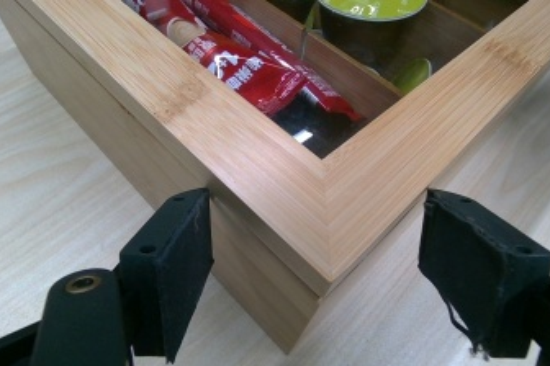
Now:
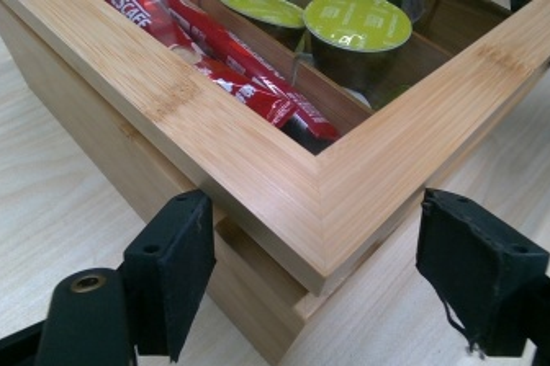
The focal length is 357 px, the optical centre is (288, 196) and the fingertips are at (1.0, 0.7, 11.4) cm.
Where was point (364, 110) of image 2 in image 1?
[379, 82]
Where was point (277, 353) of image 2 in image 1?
[290, 339]
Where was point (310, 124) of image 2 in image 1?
[320, 98]
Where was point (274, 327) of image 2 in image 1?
[287, 312]
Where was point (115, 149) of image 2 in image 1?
[120, 133]
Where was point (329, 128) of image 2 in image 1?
[341, 102]
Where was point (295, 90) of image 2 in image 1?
[304, 64]
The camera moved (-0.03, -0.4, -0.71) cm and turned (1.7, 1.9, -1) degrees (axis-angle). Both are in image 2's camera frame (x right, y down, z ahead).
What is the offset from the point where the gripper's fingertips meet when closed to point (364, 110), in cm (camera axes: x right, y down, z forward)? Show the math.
In image 1: (379, 82)
Lens distortion: small
With the camera's turn undone = (379, 82) rotated by (-1.7, -1.9, 1) degrees = (368, 96)
Disparity in y = 96 - 110 = -14 px
Pixels from centre = 96 - 196 = -100 px
Depth = (focal length * move down - pixels from centre * move ahead) / disparity = (357 * (-0.4) - (-100) * (-0.71)) / (-14) = (-142.8 - 71) / (-14) = -213.8 / (-14) = 15.3 cm
Right of the camera = (x - centre x) * depth / focal length = (364 - 288) * 15.3 / 357 = 3.3 cm
Down from the camera = (y - centre y) * depth / focal length = (110 - 196) * 15.3 / 357 = -3.7 cm
From the fingertips = (right, down, depth) - fingertips = (3.3, -3.7, 15.3) - (1.0, 0.7, 11.4) = (2.3, -4.4, 3.9) cm
Would closing now pinch that exact spot? no
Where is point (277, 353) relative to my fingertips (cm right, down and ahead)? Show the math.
In image 1: (290, 339)
Lens distortion: small
With the camera's turn undone = (290, 339) rotated by (-1.7, -1.9, 1) degrees = (275, 351)
Disparity in x = 275 - 277 = -2 px, too small to triangulate
Depth ≈ 13.3 cm
Right of the camera = (x - centre x) * depth / focal length = (277 - 288) * 13.3 / 357 = -0.4 cm
Down from the camera = (y - centre y) * depth / focal length = (353 - 196) * 13.3 / 357 = 5.8 cm
From the fingertips = (right, down, depth) - fingertips = (-0.4, 5.8, 13.3) - (1.0, 0.7, 11.4) = (-1.4, 5.1, 1.9) cm
Would closing now pinch that exact spot? no
